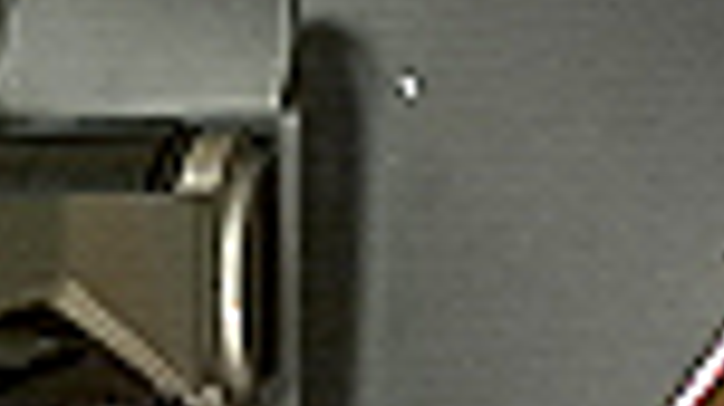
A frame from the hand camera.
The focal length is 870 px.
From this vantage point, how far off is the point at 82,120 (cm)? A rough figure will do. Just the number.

46

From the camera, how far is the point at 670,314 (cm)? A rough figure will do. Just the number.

37

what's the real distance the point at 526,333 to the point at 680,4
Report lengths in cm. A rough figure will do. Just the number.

15

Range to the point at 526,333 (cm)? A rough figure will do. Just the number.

38

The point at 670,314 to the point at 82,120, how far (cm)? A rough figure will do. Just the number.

30

